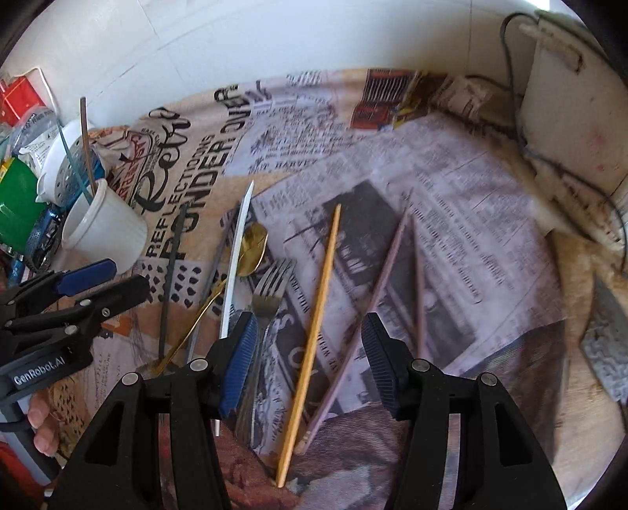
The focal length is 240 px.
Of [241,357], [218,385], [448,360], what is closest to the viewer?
[218,385]

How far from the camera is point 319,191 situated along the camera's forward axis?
22.3cm

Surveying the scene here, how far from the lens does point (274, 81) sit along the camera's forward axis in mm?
260

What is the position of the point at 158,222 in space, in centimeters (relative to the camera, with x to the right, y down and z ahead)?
(-18.5, -4.6, 26.0)

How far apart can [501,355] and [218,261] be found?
0.833 feet

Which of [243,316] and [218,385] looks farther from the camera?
[243,316]

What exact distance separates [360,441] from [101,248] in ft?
0.987

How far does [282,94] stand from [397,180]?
0.220m

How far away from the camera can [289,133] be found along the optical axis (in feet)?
0.903

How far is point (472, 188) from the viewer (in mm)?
190

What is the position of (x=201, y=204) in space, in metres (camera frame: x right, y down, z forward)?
(-0.120, -0.062, 0.253)

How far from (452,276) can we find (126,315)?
1.063 ft

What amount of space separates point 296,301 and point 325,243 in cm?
5.2

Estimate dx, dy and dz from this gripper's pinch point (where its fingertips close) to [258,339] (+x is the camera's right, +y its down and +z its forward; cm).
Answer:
(-3.8, 2.4, 4.6)

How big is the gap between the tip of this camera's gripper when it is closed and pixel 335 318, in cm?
4.6

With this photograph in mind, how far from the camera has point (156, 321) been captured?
201 millimetres

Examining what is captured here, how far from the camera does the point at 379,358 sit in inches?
3.48

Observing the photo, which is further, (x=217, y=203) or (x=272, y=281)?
(x=217, y=203)

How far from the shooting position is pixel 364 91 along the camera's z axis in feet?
0.897

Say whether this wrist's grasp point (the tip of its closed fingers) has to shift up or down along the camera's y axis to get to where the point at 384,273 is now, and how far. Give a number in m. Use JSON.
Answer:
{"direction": "up", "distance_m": 0.026}

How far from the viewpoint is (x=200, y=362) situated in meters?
0.076

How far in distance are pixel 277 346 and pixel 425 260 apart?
0.428ft

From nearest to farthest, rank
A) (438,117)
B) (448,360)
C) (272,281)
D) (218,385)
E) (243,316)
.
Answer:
(218,385), (243,316), (448,360), (272,281), (438,117)

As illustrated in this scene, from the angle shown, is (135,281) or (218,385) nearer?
(218,385)

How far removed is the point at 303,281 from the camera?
0.186 m

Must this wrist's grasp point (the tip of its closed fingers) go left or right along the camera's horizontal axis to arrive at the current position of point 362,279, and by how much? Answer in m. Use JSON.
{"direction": "right", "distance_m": 0.040}

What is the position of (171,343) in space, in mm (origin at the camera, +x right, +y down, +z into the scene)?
(-124, 77, 188)
